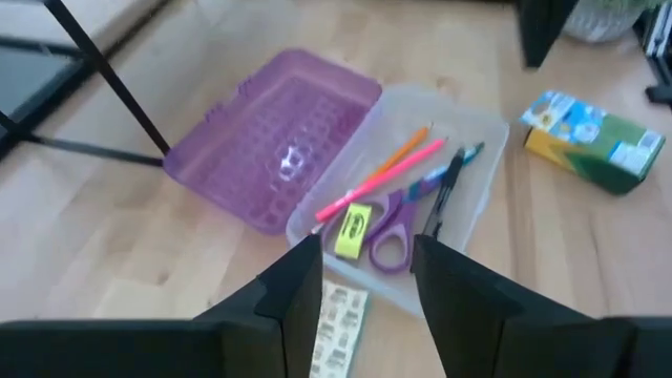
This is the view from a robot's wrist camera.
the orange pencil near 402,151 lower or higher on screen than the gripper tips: Higher
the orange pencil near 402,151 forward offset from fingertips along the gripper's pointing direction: 0.245 m
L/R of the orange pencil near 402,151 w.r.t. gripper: Right
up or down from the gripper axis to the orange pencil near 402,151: Down
